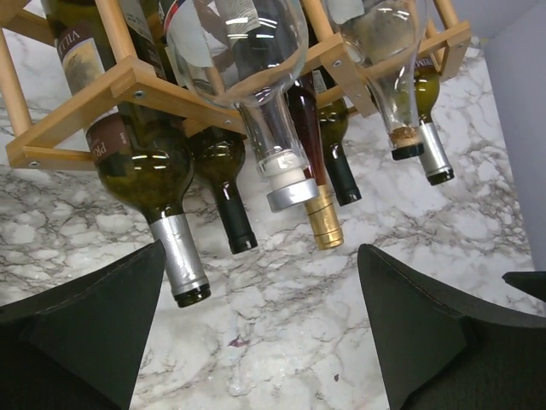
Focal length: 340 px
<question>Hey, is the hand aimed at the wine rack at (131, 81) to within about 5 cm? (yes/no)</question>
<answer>No.</answer>
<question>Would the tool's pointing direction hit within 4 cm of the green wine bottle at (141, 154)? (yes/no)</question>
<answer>No.</answer>
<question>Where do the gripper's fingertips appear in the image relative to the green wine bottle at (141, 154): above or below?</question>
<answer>Below.</answer>
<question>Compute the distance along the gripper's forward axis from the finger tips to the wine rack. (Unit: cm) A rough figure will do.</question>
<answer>9 cm.</answer>
